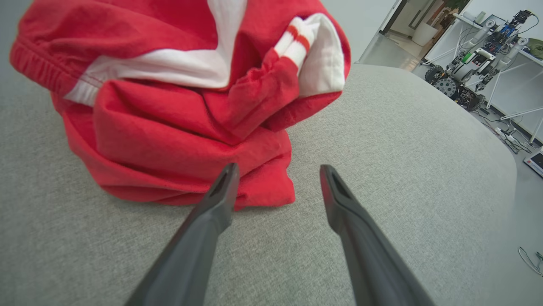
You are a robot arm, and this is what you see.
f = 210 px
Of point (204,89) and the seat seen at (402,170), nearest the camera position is point (204,89).
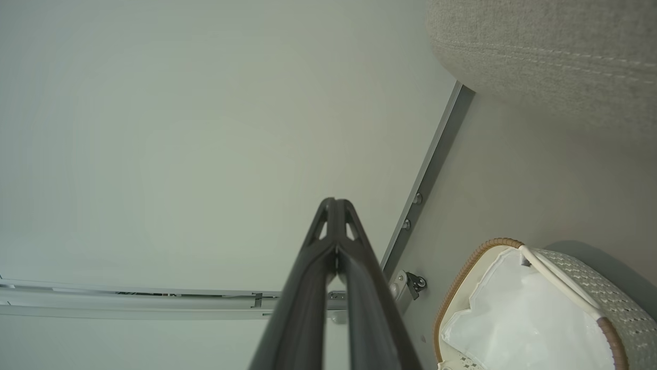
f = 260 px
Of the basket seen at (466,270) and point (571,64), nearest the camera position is point (571,64).
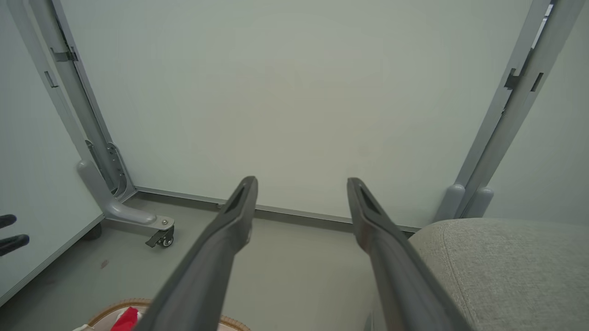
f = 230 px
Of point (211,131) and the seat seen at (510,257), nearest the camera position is the seat seen at (510,257).
